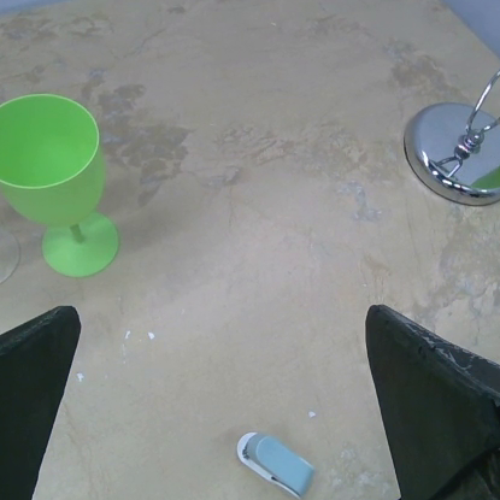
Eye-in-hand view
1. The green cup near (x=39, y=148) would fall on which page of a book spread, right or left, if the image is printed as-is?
Left
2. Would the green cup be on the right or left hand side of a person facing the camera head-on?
Right
